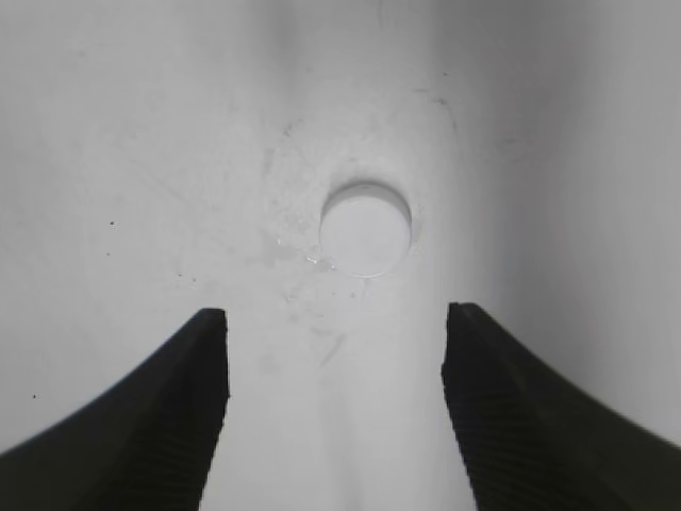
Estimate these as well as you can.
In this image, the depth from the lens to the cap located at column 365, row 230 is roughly 8.7 inches.
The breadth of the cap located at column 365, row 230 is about 1.5 inches.
